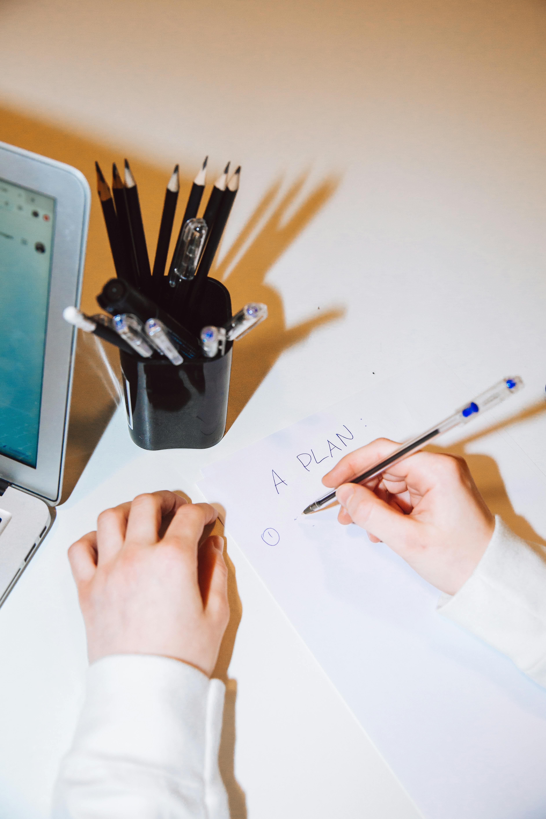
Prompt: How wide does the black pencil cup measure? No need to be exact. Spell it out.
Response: three inches

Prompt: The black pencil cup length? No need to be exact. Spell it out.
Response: four inches

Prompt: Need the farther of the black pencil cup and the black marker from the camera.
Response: the black pencil cup

